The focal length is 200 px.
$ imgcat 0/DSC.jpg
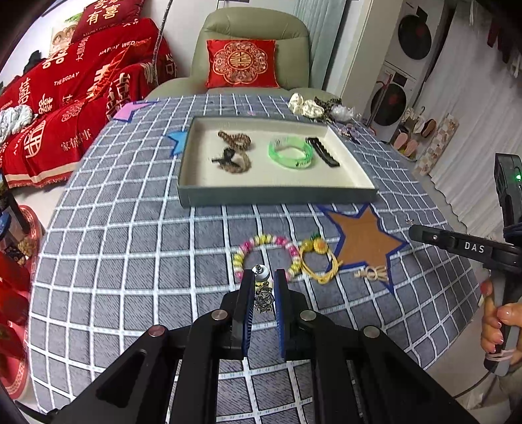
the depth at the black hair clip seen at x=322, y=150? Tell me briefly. 37.2 cm or so.
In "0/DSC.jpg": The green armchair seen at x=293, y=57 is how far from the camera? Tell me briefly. It's 105.1 cm away.
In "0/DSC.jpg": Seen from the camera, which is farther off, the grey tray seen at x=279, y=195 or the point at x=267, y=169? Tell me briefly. Looks like the point at x=267, y=169.
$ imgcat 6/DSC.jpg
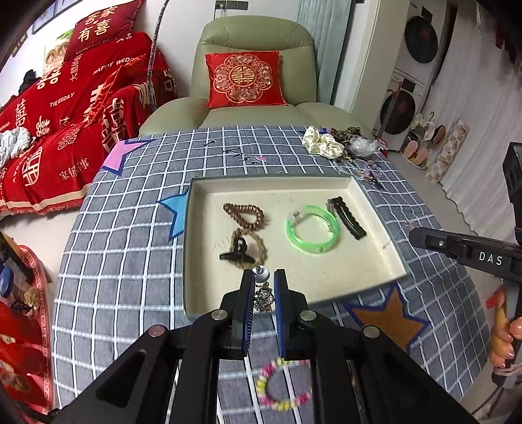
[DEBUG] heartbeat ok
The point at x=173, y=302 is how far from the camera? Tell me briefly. Approximately 20.8 cm.
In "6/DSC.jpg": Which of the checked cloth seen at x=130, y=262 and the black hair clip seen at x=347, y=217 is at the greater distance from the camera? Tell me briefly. My answer is the black hair clip.
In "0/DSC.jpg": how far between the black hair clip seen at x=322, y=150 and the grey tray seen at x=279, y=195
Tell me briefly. About 18.0 cm.
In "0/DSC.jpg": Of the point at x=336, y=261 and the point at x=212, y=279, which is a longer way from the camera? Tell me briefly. The farther one is the point at x=336, y=261.
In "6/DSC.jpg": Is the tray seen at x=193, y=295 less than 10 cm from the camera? No.
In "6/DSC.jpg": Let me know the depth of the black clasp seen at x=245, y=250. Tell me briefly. Roughly 25.2 cm from the viewpoint.
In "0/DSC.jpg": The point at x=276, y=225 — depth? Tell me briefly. I'd estimate 24.5 cm.
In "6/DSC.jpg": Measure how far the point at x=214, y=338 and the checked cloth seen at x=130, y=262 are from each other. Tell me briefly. Estimated: 23.7 cm.
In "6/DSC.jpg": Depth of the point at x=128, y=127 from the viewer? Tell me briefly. That's 72.3 cm.
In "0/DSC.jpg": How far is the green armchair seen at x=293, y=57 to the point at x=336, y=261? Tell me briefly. Straight line: 136.0 cm.
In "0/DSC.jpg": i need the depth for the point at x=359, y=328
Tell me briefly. The camera is 17.3 cm from the point at x=359, y=328.
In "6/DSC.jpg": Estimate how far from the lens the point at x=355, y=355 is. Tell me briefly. Somewhere near 5.7 cm.
